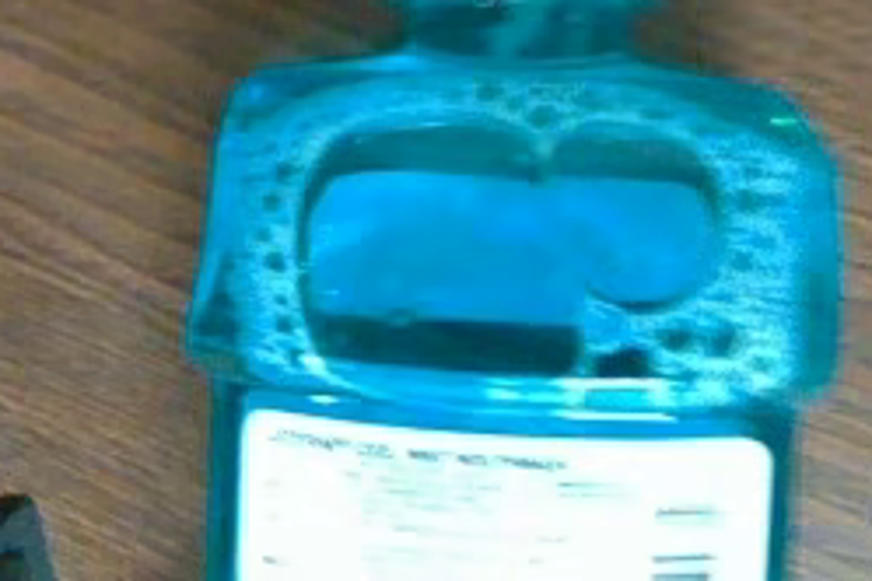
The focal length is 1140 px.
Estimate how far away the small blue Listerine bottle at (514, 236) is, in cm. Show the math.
Actual size ~ 6.7 cm
Opposite edges: (208, 236), (838, 236)
Size in pixels = 838 - 208 = 630 px
Distance = focal length * actual size / size in pixels = 1140 * 6.7 / 630 = 12.1 cm
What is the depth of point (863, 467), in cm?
15.5
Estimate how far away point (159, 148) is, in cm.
15.9
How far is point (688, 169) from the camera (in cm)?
11.5
